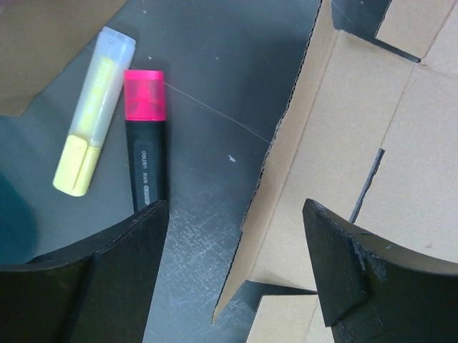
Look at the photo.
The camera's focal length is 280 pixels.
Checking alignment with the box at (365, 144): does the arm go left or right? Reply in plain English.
To line up with the box at (365, 144), the gripper must shift right.
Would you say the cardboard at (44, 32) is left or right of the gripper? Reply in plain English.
Relative to the gripper, the cardboard at (44, 32) is on the left.
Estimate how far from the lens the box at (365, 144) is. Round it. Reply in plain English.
Seen from the camera, the box at (365, 144) lies at a depth of 0.20 m.
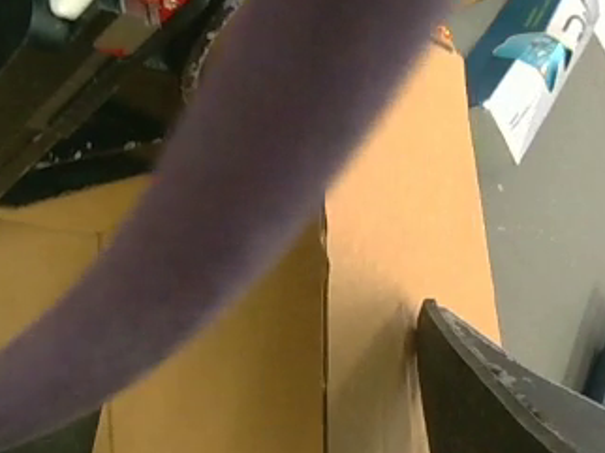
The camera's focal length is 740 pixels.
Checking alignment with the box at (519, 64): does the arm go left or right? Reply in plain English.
To line up with the box at (519, 64), the gripper must shift right.
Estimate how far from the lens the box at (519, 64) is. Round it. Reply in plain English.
Seen from the camera, the box at (519, 64) lies at a depth of 0.47 m.
